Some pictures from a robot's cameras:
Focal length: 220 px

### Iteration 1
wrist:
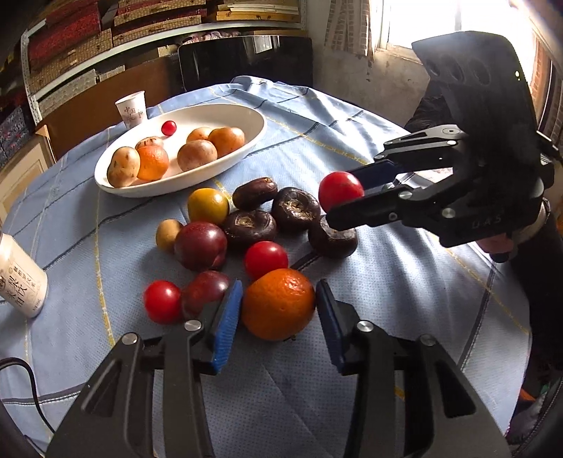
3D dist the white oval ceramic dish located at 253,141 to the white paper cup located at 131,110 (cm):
34.5
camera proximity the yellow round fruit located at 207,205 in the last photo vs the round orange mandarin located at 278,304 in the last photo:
round orange mandarin
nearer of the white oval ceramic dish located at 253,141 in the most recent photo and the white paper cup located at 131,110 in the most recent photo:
white oval ceramic dish

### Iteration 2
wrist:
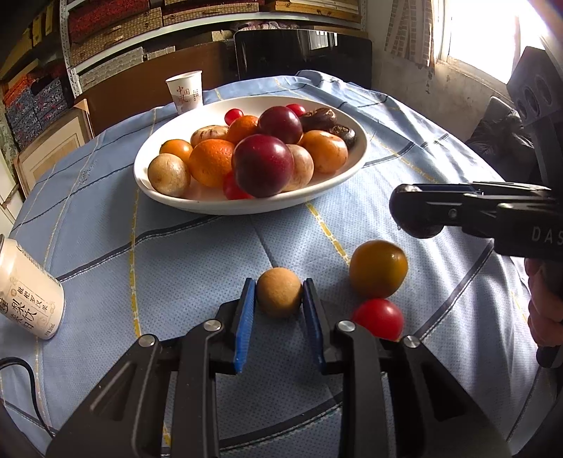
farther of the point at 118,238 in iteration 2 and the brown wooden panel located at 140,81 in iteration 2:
brown wooden panel located at 140,81 in iteration 2
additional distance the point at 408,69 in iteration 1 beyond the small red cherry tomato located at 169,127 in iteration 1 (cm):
56.6
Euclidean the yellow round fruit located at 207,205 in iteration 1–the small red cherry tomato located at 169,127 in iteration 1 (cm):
23.6
